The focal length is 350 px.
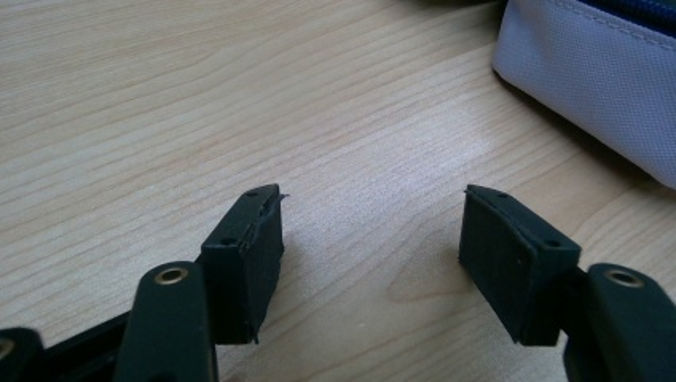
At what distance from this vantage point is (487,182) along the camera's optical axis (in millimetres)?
123

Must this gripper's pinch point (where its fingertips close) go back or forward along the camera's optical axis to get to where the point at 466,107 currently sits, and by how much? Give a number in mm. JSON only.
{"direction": "forward", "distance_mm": 27}

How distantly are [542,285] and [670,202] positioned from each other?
0.305 feet

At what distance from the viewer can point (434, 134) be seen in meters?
0.133

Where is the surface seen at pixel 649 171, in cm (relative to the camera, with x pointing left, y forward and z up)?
(-10.2, 11.3, 0.7)

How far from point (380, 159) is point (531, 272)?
0.071 meters

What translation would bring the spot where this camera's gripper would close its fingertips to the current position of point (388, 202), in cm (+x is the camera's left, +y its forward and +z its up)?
(-0.7, 0.5, 0.3)

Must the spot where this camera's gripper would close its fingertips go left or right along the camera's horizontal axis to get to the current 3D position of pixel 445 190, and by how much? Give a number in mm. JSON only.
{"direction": "right", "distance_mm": 28}

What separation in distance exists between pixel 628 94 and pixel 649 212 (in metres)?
0.041

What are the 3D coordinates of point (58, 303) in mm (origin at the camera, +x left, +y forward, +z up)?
(83, 101, -33)

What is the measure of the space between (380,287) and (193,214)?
0.217 feet

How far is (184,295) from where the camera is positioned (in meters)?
0.061

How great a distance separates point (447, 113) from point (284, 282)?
9.1 cm

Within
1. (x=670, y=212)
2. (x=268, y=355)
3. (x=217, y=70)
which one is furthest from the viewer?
(x=217, y=70)

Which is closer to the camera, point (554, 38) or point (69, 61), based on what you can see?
point (554, 38)

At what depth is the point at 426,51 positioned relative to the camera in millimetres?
158

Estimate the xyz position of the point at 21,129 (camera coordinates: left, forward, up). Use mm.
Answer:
(124, 134, 24)

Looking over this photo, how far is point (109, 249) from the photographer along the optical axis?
110mm

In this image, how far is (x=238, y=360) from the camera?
3.68 inches

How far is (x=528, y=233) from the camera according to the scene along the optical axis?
0.068 meters

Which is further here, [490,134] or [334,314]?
[490,134]

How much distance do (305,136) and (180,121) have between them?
0.165 ft

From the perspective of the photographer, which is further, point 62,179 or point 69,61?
point 69,61

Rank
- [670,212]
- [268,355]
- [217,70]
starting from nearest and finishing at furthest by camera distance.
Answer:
[268,355] < [670,212] < [217,70]

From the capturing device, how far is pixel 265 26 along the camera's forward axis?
0.548 ft

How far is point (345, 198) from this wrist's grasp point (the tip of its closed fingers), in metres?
0.011

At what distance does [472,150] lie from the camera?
0.130 meters
